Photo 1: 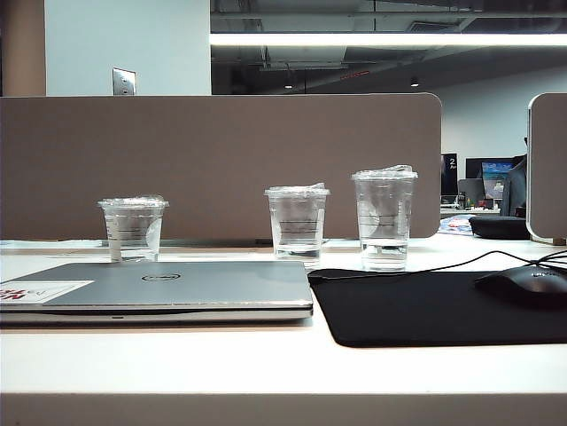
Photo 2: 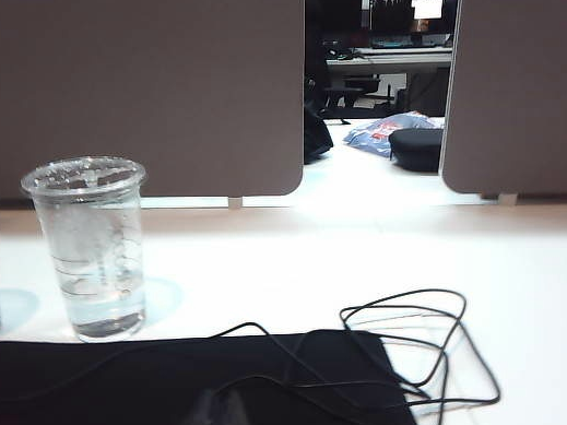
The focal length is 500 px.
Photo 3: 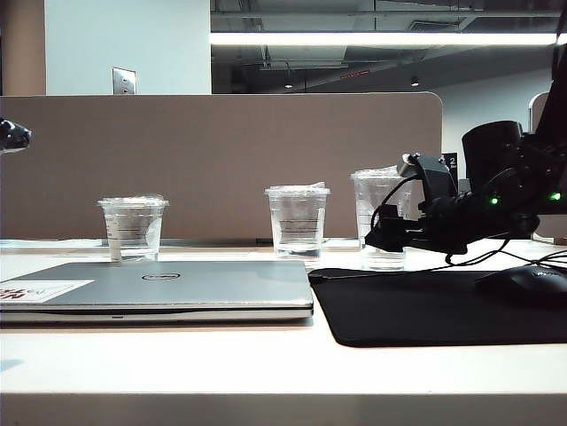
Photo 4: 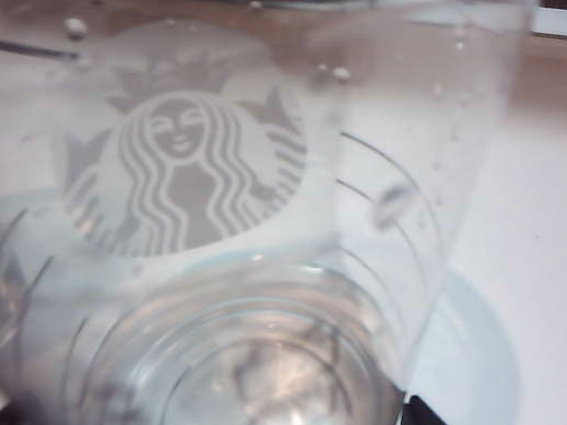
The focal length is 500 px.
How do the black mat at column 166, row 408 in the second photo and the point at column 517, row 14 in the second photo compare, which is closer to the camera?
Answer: the black mat at column 166, row 408 in the second photo
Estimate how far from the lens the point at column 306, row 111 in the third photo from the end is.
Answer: 97.7cm
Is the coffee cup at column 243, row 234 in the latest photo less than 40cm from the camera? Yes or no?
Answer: yes
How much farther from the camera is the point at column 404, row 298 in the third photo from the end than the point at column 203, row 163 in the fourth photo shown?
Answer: 24.7cm
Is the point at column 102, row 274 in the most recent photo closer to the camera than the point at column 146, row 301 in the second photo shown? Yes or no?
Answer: yes
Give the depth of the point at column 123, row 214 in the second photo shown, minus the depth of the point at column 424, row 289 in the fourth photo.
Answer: 21.8cm
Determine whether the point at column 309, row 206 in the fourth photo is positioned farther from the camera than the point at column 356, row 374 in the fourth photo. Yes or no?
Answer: yes
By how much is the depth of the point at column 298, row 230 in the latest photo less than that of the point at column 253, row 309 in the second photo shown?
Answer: 26.9cm
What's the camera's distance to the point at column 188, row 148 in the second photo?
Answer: 71.2cm
